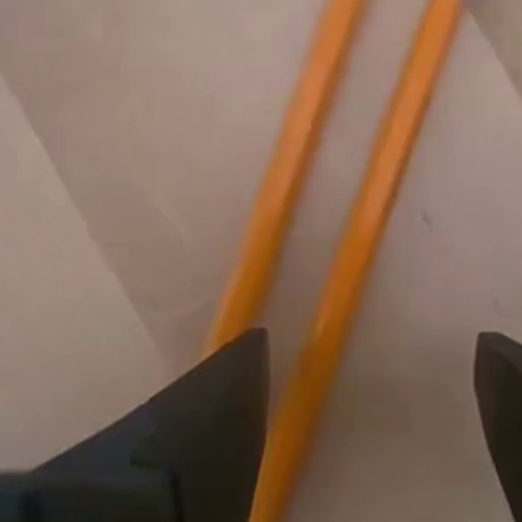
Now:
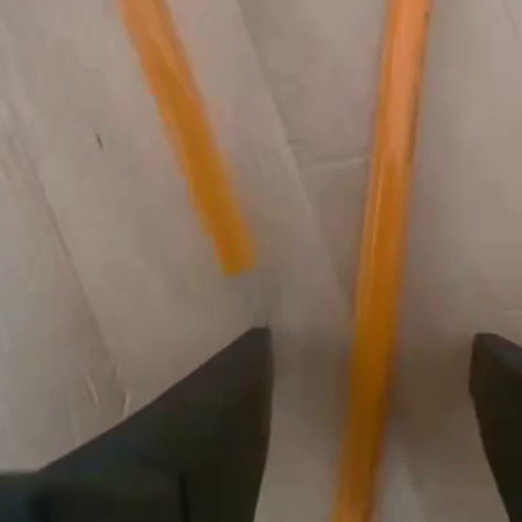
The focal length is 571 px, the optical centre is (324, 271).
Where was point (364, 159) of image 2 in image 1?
[199, 307]
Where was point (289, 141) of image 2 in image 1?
[129, 302]
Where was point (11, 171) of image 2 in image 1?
out of view
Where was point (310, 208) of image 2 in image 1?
[157, 359]
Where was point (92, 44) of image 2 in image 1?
out of view
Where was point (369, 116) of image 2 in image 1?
[198, 269]
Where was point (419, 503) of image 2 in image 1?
out of view
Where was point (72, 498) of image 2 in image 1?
on the gripper
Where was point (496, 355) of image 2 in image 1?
on the gripper
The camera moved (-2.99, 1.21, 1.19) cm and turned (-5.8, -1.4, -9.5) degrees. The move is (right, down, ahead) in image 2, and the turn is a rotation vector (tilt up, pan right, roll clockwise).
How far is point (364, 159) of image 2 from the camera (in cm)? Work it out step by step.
In image 1: (199, 307)
Lens distortion: small
Without the rotation = (199, 307) rotated by (5.8, 1.4, 9.5) degrees = (214, 229)
Disparity in x = 214 - 364 = -150 px
Pixels from centre = 214 - 324 = -110 px
Depth = (focal length · move right - pixels from centre · move ahead) / disparity = (571 · (-2.99) - (-110) · 1.19) / (-150) = (-1707.29 - (-130.9)) / (-150) = -1576.39 / (-150) = 10.5 cm
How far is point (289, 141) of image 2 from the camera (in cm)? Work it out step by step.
In image 1: (129, 302)
Lens distortion: small
Without the rotation = (129, 302) rotated by (5.8, 1.4, 9.5) degrees = (146, 213)
Disparity in x = 146 - 289 = -143 px
Pixels from centre = 146 - 324 = -178 px
Depth = (focal length · move right - pixels from centre · move ahead) / disparity = (571 · (-2.99) - (-178) · 1.19) / (-143) = (-1707.29 - (-211.82)) / (-143) = -1495.47 / (-143) = 10.5 cm
